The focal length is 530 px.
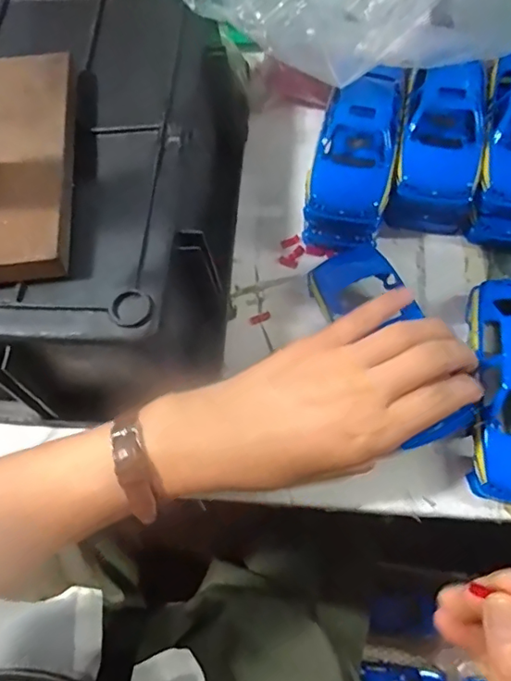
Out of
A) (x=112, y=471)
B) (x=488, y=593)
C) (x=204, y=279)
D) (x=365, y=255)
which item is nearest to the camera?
(x=488, y=593)

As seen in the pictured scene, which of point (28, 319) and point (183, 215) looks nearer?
point (28, 319)

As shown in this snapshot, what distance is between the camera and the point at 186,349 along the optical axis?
345 mm

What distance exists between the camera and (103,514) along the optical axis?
25.7 centimetres

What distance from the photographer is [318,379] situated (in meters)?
0.256

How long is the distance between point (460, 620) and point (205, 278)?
217mm

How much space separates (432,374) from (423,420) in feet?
0.075

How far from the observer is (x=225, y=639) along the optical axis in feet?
1.514

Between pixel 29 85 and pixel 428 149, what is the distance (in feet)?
0.816

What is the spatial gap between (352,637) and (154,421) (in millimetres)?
346

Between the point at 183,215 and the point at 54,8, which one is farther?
the point at 54,8

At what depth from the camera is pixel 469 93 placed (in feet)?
1.118

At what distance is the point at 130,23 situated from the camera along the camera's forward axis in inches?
14.03

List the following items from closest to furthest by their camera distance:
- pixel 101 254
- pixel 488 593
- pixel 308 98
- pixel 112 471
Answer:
pixel 488 593
pixel 112 471
pixel 101 254
pixel 308 98

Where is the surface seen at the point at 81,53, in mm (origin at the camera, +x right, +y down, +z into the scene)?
(-112, -185, 344)

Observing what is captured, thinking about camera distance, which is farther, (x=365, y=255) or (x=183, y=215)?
(x=365, y=255)

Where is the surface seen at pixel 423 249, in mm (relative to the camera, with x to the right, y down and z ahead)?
(116, -63, 370)

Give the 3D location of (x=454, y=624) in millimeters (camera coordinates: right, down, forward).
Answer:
(79, 113, 212)

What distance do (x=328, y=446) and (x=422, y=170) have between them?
0.652 ft

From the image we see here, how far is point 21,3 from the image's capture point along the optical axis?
1.205ft

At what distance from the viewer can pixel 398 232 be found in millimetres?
375

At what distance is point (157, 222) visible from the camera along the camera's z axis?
0.281m

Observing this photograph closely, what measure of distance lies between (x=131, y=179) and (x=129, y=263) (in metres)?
0.059
